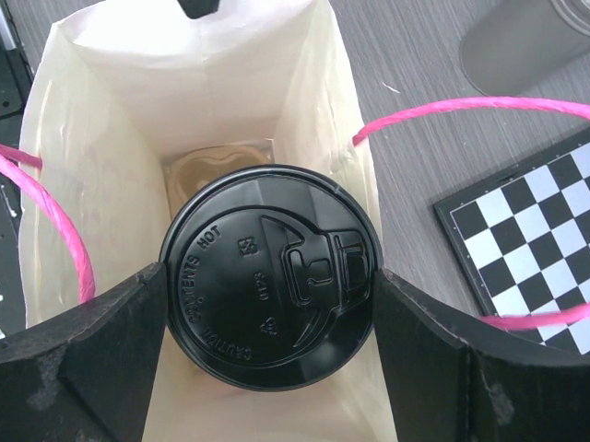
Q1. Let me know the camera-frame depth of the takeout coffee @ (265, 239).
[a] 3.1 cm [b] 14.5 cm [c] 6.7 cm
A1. b

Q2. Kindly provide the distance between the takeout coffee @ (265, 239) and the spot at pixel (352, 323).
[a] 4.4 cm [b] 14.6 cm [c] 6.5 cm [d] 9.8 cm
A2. a

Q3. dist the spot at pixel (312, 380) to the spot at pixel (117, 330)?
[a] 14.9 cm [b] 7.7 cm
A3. b

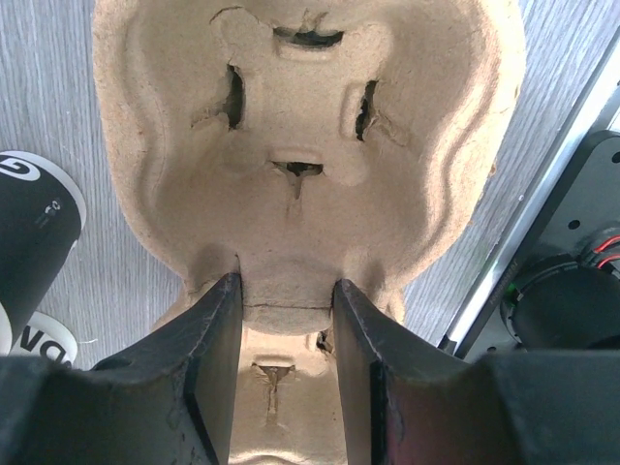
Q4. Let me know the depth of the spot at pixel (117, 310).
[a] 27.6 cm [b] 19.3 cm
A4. a

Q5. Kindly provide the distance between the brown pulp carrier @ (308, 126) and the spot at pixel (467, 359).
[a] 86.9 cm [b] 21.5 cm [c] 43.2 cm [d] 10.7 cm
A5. b

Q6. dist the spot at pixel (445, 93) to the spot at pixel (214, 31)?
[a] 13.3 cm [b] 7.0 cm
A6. b

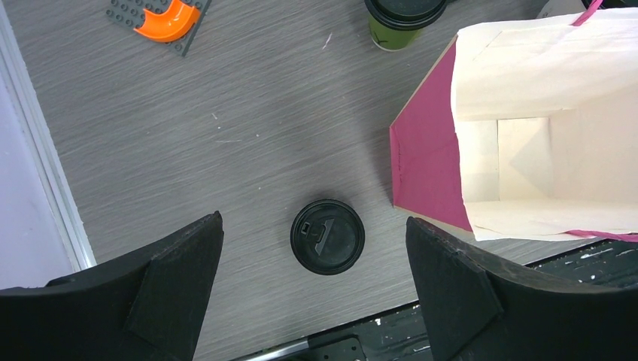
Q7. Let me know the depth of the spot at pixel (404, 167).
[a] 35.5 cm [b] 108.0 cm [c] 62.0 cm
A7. a

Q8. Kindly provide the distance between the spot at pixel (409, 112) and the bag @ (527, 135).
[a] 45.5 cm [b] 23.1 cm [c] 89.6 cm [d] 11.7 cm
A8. b

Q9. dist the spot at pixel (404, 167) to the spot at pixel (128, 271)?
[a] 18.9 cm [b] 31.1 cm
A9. b

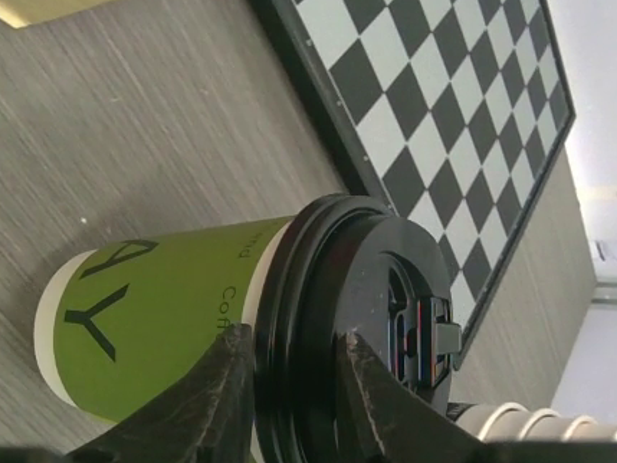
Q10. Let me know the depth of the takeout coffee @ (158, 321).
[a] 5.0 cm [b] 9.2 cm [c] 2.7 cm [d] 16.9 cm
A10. d

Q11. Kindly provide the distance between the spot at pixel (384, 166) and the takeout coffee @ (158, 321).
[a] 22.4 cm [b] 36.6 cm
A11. a

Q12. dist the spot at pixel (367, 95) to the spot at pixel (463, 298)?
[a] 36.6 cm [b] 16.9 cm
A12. b

